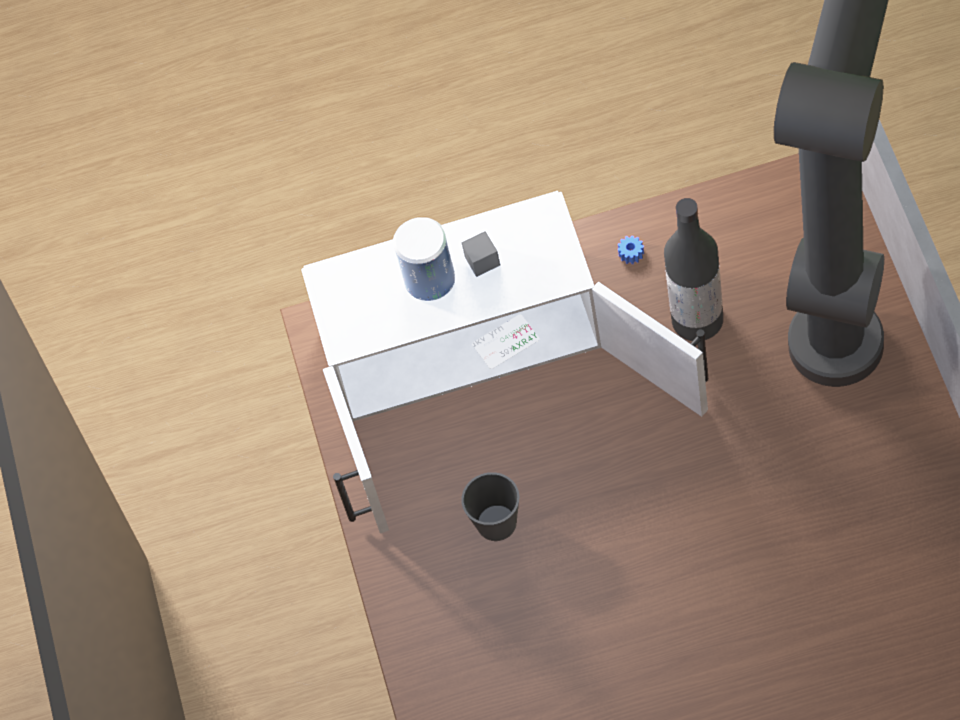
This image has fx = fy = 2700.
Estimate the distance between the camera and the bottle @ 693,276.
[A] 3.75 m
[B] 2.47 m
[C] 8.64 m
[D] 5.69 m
A

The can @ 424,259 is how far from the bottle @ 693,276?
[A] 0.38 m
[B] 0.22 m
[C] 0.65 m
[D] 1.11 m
A

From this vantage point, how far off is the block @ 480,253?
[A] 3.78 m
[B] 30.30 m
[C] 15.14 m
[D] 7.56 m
A

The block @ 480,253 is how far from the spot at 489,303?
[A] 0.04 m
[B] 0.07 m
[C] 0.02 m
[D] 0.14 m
B

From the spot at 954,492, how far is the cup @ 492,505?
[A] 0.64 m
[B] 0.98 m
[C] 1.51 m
A

